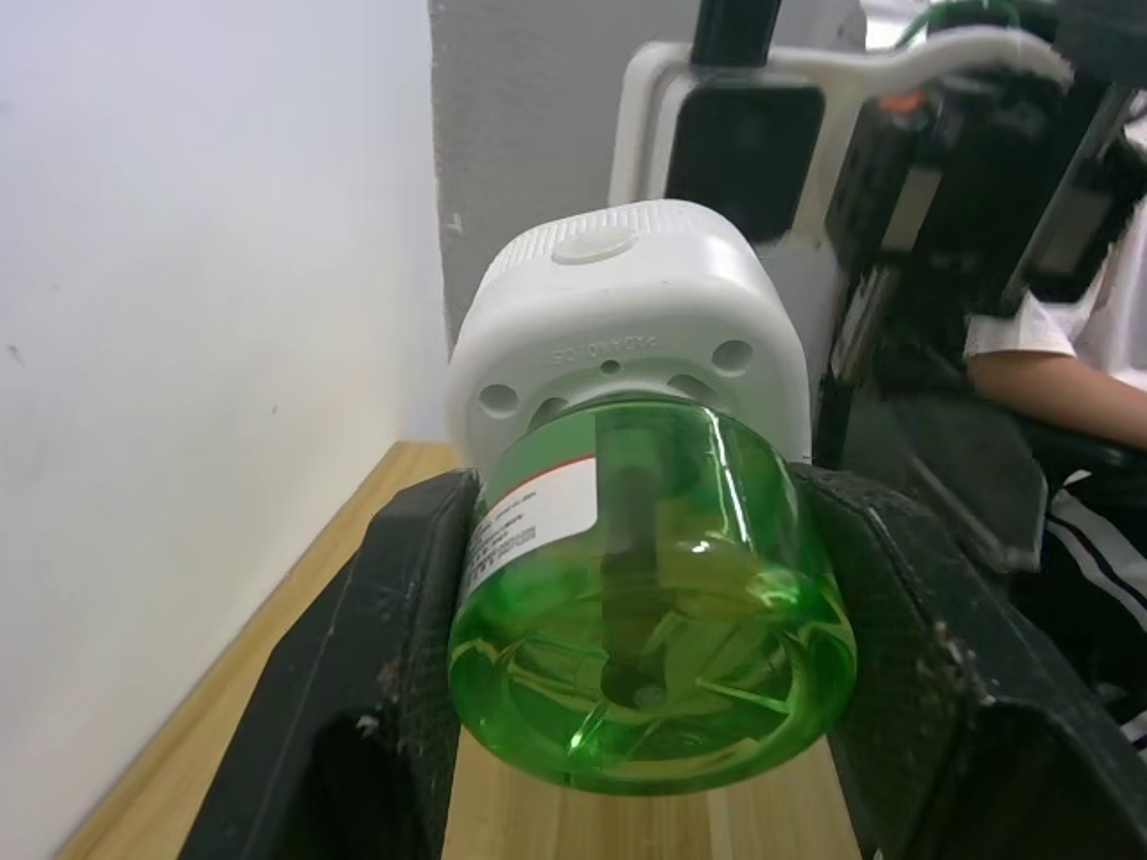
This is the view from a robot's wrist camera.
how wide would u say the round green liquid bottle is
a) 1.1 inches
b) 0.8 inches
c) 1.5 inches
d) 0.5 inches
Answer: c)
